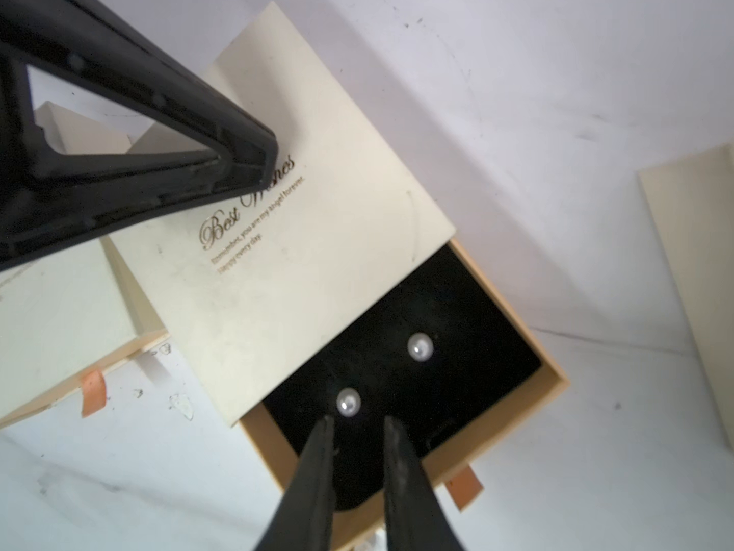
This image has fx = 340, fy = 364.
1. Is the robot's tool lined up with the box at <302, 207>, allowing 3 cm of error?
no
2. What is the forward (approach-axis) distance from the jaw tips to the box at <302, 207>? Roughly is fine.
0.04 m from the fingertips.
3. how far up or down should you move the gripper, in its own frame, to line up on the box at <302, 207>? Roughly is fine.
Go 0.05 m up.
